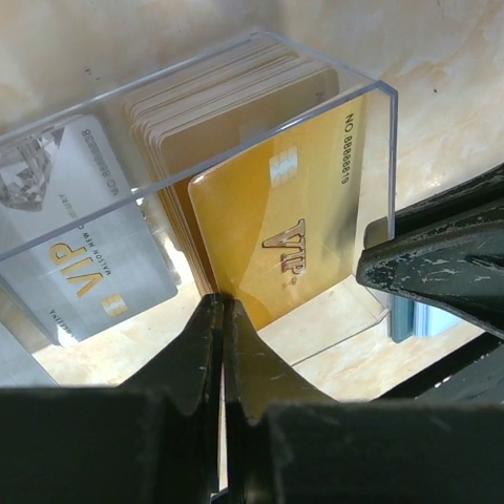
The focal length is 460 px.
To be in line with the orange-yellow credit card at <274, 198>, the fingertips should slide 15 mm right.
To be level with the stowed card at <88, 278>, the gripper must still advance 23 mm.
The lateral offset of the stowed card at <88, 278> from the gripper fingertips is 51 mm left.
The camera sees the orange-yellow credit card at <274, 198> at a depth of 127 mm.
